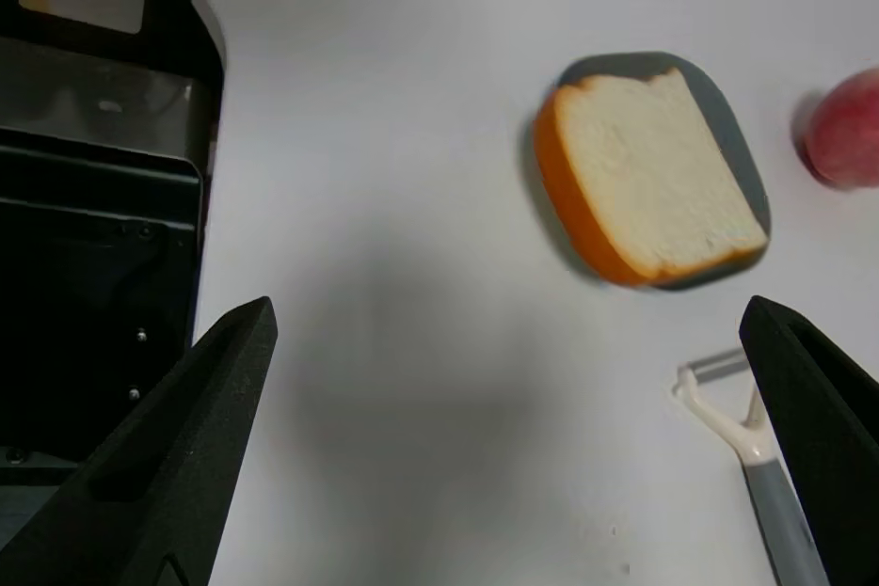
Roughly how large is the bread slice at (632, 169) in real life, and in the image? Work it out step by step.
Physical size ≈ 11.3 cm
Opposite edges: (584, 79), (689, 276)
Size in pixels = √((689 - 584)² + (276 - 79)²) = 223 px
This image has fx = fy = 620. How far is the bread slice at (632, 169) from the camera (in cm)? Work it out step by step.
Distance = focal length × physical size / size in pixels = 620 × 11.3 / 223 = 31.4 cm
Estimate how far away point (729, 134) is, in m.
0.375
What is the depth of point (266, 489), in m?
0.240
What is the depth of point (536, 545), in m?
0.288
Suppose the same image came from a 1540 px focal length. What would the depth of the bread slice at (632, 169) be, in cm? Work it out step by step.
Distance = focal length × physical size / size in pixels = 1540 × 11.3 / 223 = 78.0 cm
